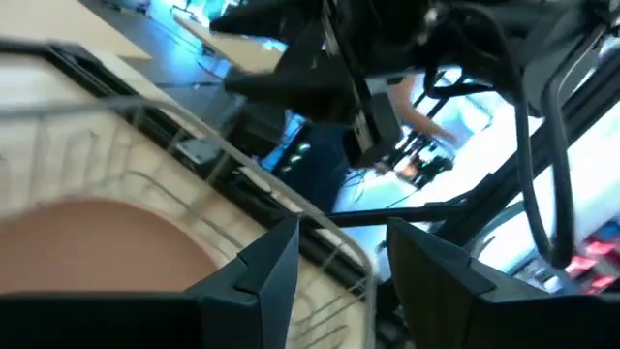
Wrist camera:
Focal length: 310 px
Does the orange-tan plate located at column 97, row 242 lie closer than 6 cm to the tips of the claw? No
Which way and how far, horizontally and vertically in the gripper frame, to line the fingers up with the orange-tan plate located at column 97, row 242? Left 12.7 cm / down 3.5 cm
